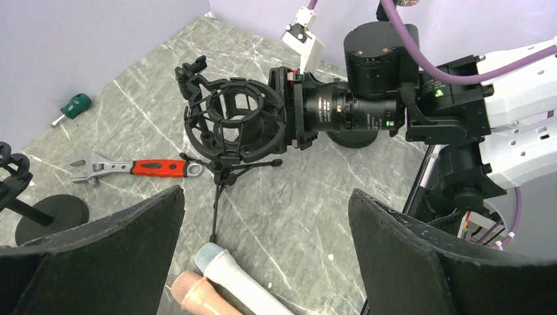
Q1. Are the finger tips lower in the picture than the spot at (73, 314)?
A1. No.

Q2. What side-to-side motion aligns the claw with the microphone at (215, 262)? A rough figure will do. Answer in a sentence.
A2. It comes to 84 millimeters to the left.

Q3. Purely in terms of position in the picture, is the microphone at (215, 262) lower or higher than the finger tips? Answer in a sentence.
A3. In the picture, the microphone at (215, 262) appears lower than the finger tips.

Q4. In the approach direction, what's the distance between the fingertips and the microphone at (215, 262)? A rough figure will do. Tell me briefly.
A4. 60 millimeters.

